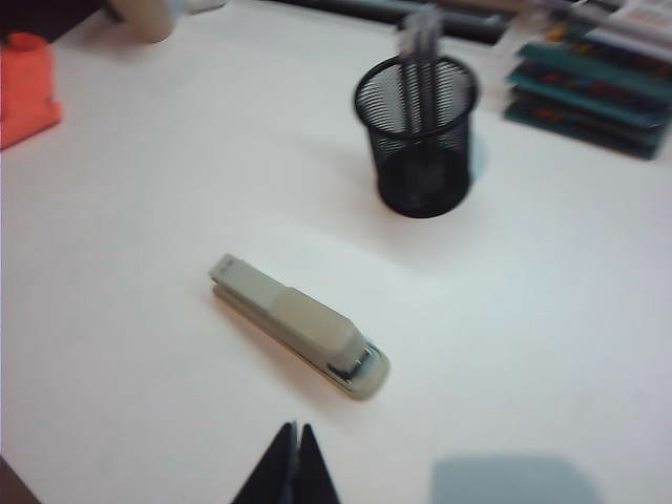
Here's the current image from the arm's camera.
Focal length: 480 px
Distance between end-effector fingertips and the stapler?
[1] 21.5 cm
[2] 11.2 cm
[3] 5.9 cm
1
